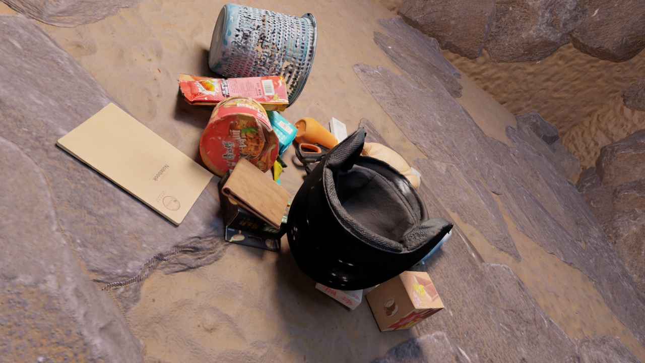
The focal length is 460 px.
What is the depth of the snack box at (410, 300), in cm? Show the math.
Edges: (374, 317), (434, 285)
True size ≈ 12.8 cm
Size in the image = √((434 − 374)² + (317 − 285)²) = 68 px
Distance from the camera = focal length × true size / size in the image = 460 × 12.8 / 68 = 86.6 cm
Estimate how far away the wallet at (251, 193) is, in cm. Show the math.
Edges: (230, 174), (285, 211)
True size ≈ 11.4 cm
Size in the image = √((285 − 230)² + (211 − 174)²) = 66 px
Distance from the camera = focal length × true size / size in the image = 460 × 11.4 / 66 = 79.5 cm
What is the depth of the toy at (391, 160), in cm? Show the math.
Edges: (363, 144), (419, 179)
True size ≈ 17.7 cm
Size in the image = √((419 − 363)² + (179 − 144)²) = 66 px
Distance from the camera = focal length × true size / size in the image = 460 × 17.7 / 66 = 123.4 cm
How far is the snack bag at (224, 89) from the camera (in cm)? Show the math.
Edges: (180, 90), (287, 93)
True size ≈ 21.6 cm
Size in the image = √((287 − 180)² + (93 − 90)²) = 107 px
Distance from the camera = focal length × true size / size in the image = 460 × 21.6 / 107 = 92.9 cm
